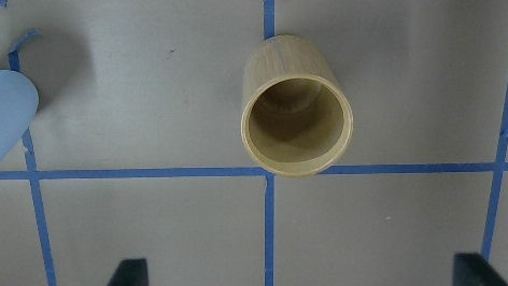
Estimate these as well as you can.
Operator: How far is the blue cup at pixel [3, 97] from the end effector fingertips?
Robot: 36.0 centimetres from the fingertips.
